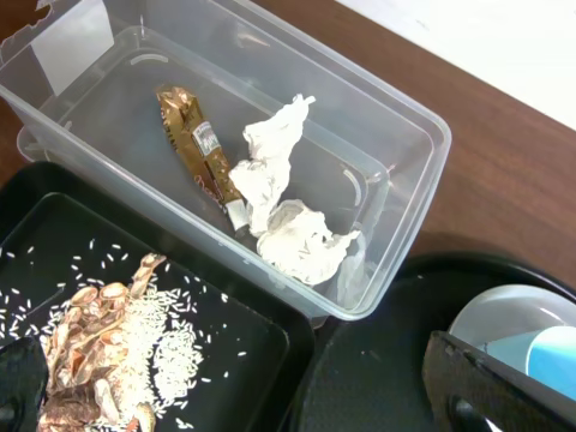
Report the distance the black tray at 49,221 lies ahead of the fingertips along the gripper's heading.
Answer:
Roughly 22.6 cm.
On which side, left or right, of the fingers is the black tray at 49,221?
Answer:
Left.
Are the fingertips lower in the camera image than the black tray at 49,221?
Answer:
Yes.
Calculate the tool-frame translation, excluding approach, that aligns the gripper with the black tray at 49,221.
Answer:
Left: 16.1 cm, down: 7.8 cm.
